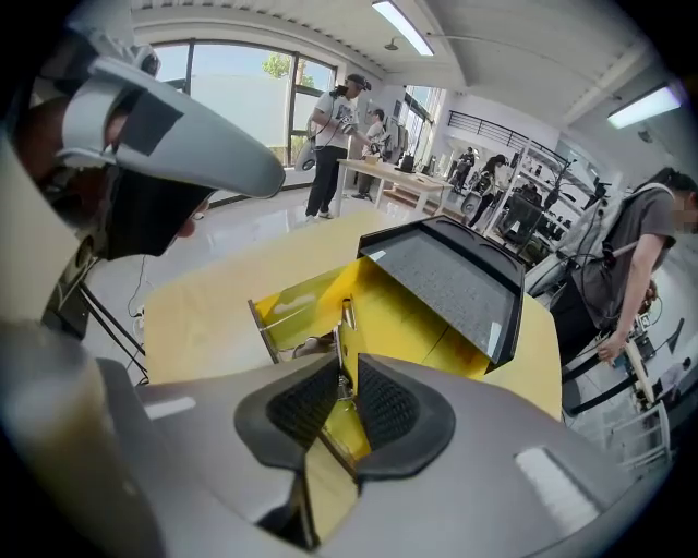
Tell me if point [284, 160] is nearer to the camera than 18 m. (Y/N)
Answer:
Y
